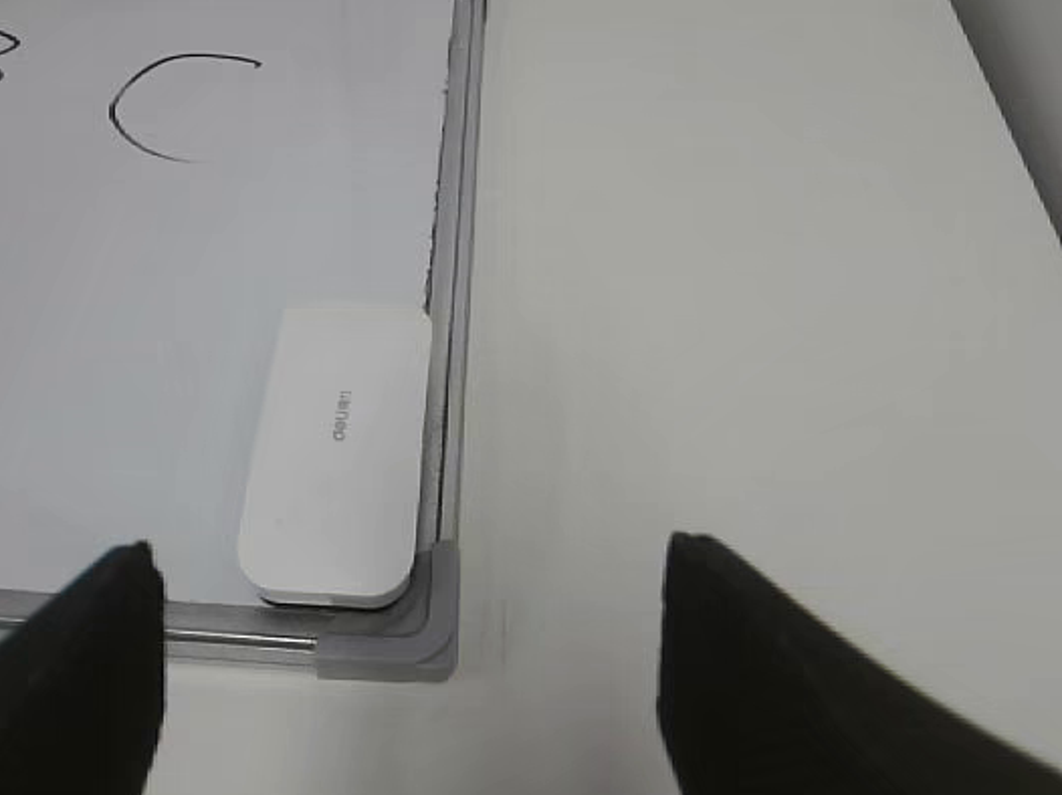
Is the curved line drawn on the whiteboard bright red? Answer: No, it's black.
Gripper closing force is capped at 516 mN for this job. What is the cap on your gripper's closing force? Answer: 516 mN
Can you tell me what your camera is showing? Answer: A whiteboard with a grey frame lies on a pale surface, with a white eraser resting near its corner, some black marker strokes on the board, and two dark gripper fingers at the bottom.
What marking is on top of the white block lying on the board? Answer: Small grey lettering, which looks like 'deli'.
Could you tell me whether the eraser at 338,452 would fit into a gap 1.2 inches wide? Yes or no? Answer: No
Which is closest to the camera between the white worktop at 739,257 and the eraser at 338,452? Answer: eraser
